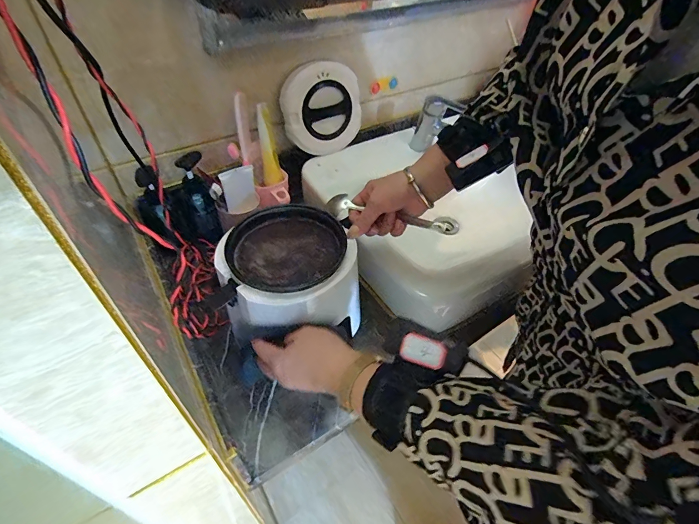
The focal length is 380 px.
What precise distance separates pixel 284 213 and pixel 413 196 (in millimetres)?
184

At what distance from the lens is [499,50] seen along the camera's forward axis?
94.2cm

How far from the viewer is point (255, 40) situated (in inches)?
24.59

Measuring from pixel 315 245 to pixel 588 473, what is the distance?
1.231 feet

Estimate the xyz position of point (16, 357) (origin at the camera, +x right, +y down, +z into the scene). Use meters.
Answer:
(-0.151, 0.044, 0.171)

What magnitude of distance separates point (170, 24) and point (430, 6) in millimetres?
513

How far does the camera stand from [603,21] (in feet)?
0.717

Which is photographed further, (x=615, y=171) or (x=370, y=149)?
(x=370, y=149)

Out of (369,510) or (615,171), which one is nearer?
(615,171)

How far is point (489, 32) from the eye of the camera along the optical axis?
88.9cm

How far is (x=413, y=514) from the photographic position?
3.358ft

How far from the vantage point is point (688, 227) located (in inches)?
5.87

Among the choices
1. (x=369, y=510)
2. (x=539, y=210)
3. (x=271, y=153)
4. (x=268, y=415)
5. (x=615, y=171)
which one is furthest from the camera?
(x=369, y=510)

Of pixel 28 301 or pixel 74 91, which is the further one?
pixel 74 91

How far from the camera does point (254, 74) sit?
66.4 cm

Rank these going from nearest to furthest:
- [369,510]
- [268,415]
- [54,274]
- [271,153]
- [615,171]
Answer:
[54,274] < [615,171] < [268,415] < [271,153] < [369,510]

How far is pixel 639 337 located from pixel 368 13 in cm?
74.1

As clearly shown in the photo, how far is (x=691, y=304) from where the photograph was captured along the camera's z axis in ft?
0.531

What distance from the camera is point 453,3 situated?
0.803 meters

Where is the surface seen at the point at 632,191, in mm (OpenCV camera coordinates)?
(144, -36, 192)

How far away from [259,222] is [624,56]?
43.1 centimetres

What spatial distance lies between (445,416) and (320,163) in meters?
0.609

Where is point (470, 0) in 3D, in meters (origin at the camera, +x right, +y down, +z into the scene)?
(0.264, -0.568, 0.818)
